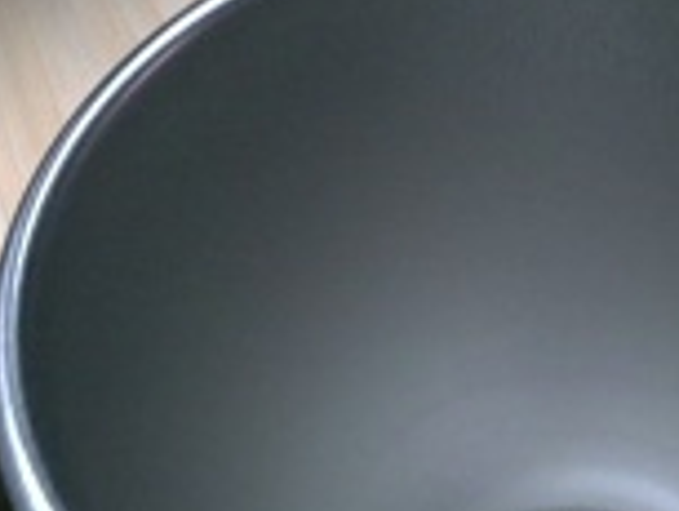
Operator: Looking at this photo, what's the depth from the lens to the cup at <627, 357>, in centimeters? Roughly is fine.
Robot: 13 centimeters
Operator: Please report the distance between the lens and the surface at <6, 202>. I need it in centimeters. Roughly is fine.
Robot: 25 centimeters
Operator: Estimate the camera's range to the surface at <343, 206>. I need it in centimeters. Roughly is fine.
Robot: 11 centimeters
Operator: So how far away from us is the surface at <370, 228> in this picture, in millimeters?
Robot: 114 millimeters
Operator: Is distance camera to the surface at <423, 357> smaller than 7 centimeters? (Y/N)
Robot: N
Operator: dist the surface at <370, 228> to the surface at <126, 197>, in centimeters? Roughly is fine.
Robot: 4 centimeters
